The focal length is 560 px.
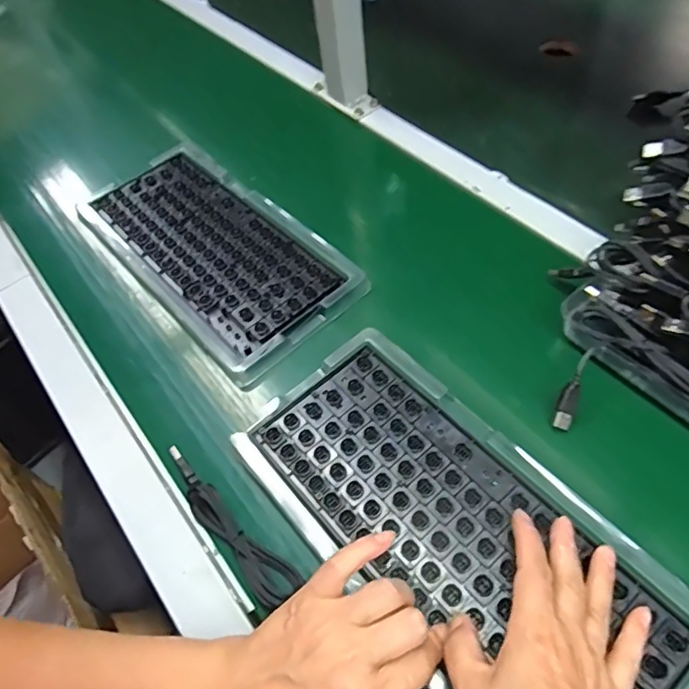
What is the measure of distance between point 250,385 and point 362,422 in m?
0.115

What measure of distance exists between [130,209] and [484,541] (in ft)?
1.659

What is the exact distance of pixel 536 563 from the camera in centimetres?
32.7

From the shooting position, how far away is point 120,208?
0.636m

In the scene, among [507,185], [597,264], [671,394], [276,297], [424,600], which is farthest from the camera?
[507,185]

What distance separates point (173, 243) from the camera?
58.8cm

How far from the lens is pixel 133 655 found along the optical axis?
0.318 metres

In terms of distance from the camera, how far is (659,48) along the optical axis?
38.76 inches

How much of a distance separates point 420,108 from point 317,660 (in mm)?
666

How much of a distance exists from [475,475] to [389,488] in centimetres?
6.3

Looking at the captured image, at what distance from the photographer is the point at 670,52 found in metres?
0.983

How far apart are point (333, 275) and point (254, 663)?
334 millimetres

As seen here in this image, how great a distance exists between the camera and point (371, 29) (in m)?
0.715

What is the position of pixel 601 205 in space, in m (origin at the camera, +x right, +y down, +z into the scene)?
(0.256, -0.139, 0.560)

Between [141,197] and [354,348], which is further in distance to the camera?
[141,197]

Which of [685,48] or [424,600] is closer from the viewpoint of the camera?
[424,600]

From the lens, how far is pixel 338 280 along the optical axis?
53.3cm

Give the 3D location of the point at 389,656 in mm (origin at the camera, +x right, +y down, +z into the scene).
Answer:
(24, 166, 299)

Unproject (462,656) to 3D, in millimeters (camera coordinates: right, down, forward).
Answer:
(65, 172, 309)

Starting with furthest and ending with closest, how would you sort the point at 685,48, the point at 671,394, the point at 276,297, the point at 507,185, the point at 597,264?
the point at 685,48
the point at 507,185
the point at 276,297
the point at 597,264
the point at 671,394

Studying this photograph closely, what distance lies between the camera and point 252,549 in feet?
1.303

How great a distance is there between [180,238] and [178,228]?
0.66 inches

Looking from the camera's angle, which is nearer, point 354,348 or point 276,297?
point 354,348
